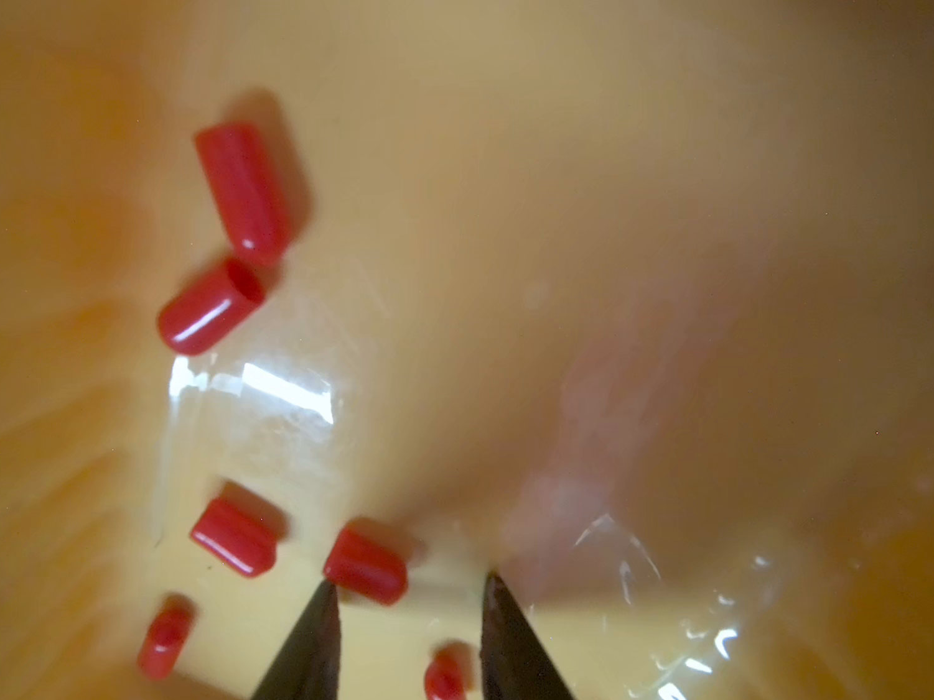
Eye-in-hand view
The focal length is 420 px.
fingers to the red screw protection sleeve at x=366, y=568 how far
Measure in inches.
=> 0.6 in
